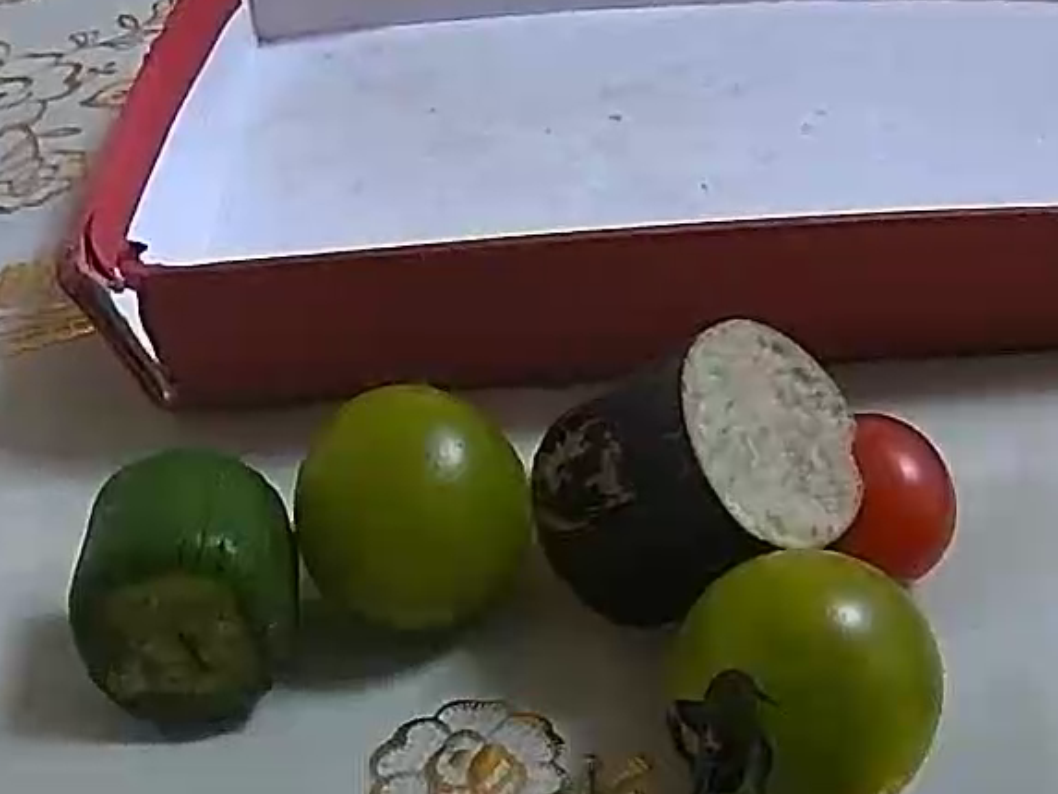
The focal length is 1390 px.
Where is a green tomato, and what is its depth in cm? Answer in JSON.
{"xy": [410, 506], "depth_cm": 18.5}
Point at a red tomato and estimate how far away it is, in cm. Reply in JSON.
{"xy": [898, 490], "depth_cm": 18.7}
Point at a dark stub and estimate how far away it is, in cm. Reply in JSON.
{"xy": [689, 473], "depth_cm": 16.9}
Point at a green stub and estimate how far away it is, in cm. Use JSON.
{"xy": [183, 595], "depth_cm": 17.8}
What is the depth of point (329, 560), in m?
0.188
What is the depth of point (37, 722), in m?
0.190
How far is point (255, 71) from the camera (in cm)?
36.2
